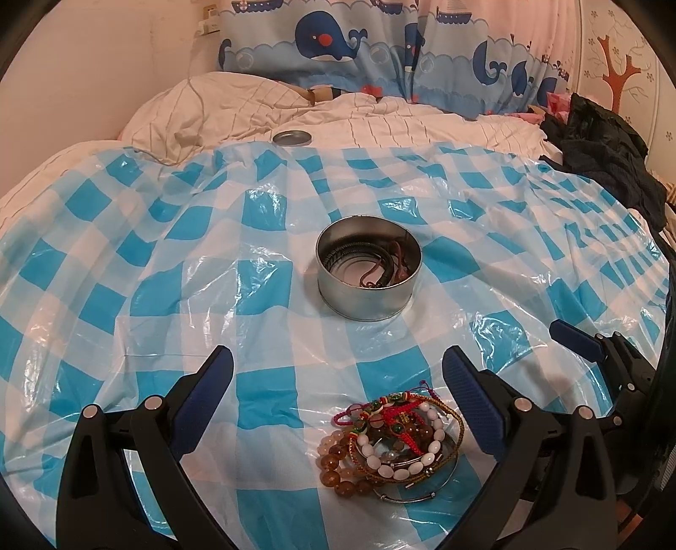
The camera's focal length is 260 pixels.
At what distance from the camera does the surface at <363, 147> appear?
~0.545 m

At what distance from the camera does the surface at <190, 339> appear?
~0.203 m

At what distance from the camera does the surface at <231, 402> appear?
~0.183 m

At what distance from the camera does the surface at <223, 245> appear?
~0.243 m

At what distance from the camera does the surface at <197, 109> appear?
~0.558 m

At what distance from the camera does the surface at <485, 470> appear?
~0.124 m

